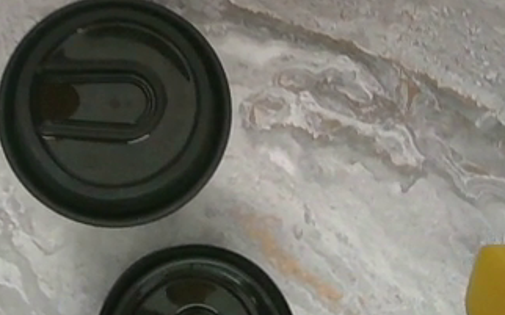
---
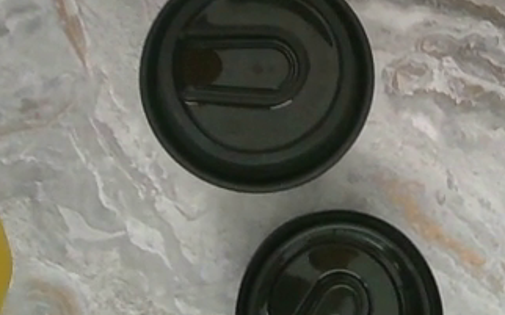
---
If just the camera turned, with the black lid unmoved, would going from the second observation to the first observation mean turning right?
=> yes
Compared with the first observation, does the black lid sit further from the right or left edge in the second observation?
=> left
